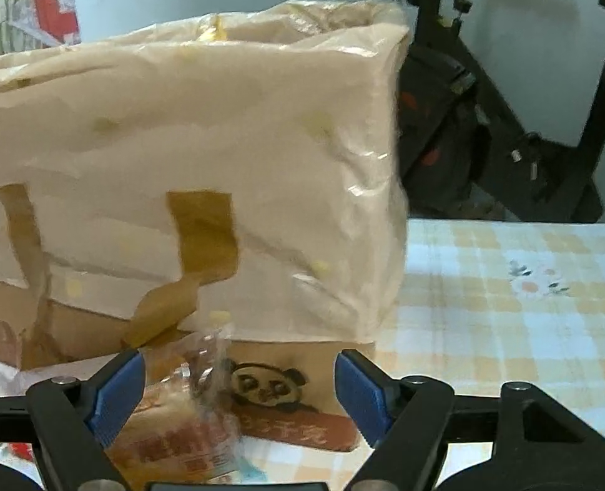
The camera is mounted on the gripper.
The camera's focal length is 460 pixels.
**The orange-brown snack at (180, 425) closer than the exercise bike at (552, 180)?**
yes

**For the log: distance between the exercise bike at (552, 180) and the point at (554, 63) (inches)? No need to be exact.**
Looks like 16 inches.

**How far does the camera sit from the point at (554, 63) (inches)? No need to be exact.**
Looks like 45 inches.

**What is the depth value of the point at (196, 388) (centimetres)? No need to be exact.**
Roughly 18 centimetres from the viewpoint.

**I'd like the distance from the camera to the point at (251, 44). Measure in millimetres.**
I'd estimate 144 millimetres.

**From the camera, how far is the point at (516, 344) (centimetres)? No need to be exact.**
About 31 centimetres from the camera.

